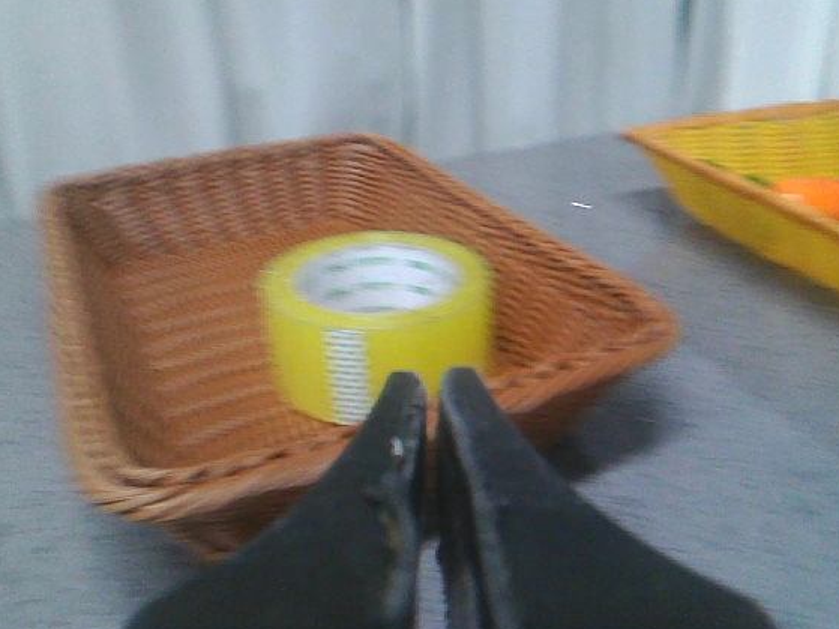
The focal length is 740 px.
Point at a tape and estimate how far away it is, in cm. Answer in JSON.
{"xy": [378, 291], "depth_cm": 39.7}
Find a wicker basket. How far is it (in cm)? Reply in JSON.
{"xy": [185, 443], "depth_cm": 32.9}
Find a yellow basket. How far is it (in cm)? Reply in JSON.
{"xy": [706, 183], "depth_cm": 49.6}
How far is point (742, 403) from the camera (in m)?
0.37
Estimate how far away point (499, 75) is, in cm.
73.4
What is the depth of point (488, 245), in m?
0.42
